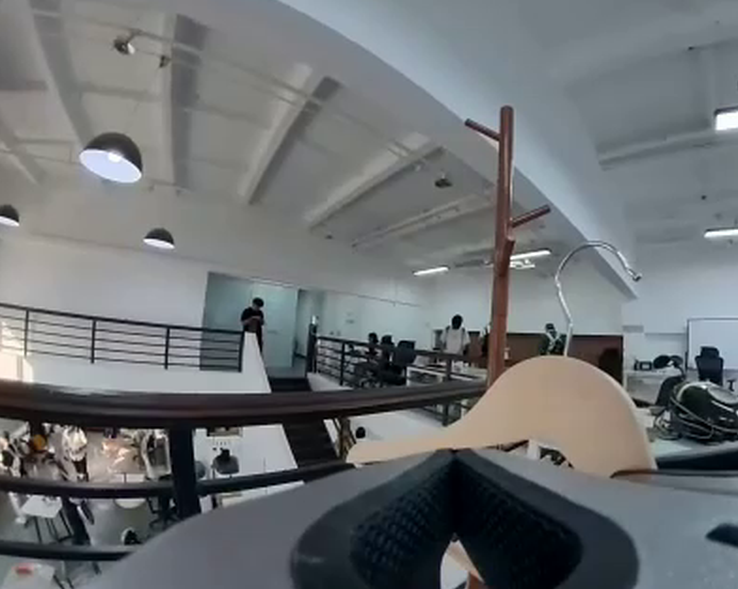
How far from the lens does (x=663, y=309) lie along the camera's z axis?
3286mm

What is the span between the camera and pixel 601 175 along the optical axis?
101.08 inches

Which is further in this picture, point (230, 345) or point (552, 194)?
point (230, 345)

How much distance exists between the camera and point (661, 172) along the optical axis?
2.228 meters

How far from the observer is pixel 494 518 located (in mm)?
65

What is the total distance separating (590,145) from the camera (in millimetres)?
2386

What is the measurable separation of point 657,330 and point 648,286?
0.845 metres

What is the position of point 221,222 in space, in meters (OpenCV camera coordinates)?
(-2.893, -1.371, 5.501)

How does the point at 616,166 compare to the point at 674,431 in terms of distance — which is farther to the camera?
the point at 616,166

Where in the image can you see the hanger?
[565,413]

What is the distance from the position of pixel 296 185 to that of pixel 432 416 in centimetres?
435.9

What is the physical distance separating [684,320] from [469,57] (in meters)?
5.389

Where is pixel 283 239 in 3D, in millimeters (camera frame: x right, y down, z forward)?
(-1820, -1142, 6151)

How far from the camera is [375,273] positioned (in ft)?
22.152

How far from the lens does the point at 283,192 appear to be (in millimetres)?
5315

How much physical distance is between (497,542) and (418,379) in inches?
164.07

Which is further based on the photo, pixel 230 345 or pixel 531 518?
pixel 230 345

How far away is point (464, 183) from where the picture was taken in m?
3.965
